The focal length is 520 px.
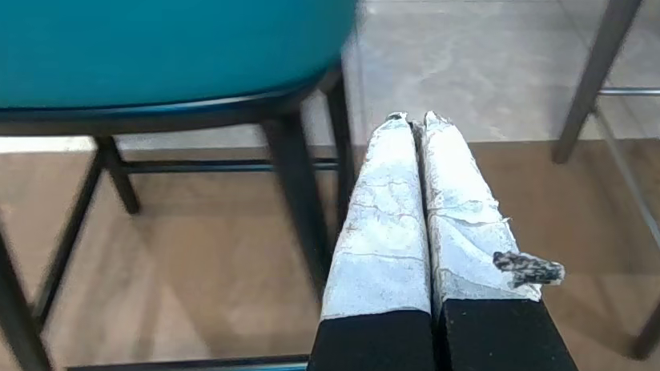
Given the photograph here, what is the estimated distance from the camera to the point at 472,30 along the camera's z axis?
134.7cm

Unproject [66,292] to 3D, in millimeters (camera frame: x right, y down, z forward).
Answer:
(-416, 169, 866)

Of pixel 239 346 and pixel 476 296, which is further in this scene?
pixel 239 346

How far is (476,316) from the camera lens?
0.078 meters

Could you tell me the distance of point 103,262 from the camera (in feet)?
2.955

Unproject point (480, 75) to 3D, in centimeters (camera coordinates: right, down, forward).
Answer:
(35.9, -26.3, 121.0)

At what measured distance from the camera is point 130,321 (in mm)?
830

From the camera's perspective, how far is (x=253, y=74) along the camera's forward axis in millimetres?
306

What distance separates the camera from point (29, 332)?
22.92 inches

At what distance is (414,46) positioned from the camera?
129.8cm

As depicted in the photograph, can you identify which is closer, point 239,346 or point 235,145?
point 239,346

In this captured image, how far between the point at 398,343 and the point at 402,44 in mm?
1301

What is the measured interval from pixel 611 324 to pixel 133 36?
0.801 meters

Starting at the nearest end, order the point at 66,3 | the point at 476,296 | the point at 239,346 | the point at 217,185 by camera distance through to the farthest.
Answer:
the point at 476,296 < the point at 66,3 < the point at 239,346 < the point at 217,185

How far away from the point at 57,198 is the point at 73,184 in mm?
38

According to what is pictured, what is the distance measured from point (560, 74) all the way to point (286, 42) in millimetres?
1096

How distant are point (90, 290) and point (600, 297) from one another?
2.688ft

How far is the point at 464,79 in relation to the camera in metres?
1.202

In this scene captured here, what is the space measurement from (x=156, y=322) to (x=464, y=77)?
837mm

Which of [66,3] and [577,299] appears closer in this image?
[66,3]

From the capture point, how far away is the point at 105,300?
85.4 cm

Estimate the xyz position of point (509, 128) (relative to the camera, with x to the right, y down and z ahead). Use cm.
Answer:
(38.2, -12.2, 108.2)

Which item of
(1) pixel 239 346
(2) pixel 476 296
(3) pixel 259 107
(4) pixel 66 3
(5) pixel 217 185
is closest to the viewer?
(2) pixel 476 296
